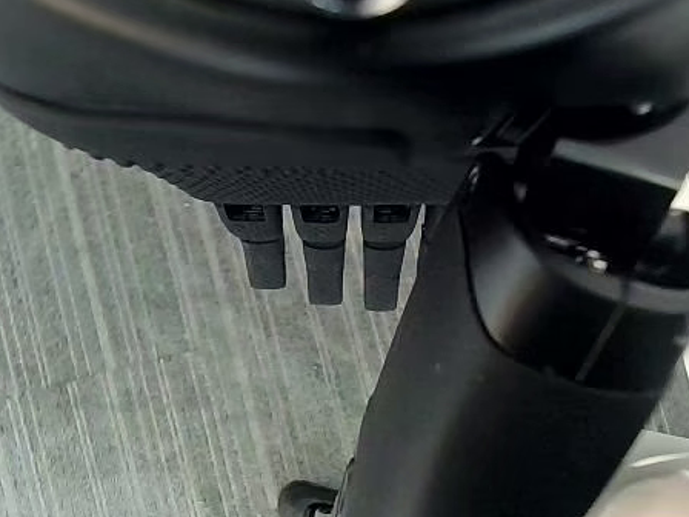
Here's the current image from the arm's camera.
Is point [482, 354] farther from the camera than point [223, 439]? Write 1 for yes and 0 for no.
0

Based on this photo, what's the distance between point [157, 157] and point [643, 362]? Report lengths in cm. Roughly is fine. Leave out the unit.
7

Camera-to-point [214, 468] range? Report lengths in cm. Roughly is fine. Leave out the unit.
59

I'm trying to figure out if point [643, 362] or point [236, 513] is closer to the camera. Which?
point [643, 362]

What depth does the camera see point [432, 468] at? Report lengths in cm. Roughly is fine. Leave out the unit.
7

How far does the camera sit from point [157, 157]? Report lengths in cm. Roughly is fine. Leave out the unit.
7

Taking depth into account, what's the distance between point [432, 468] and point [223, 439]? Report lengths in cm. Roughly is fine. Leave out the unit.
59

